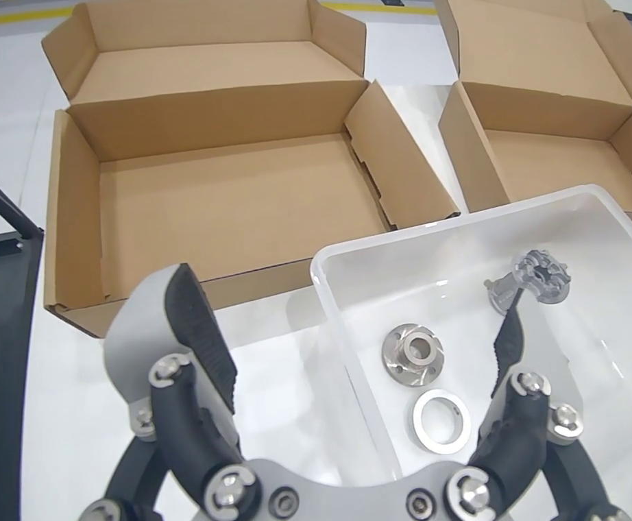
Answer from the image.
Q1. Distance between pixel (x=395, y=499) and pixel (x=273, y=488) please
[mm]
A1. approx. 24mm

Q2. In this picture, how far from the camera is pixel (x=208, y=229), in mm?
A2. approx. 349mm

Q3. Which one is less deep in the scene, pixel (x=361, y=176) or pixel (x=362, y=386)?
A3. pixel (x=362, y=386)

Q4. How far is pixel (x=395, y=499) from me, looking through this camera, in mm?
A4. approx. 58mm

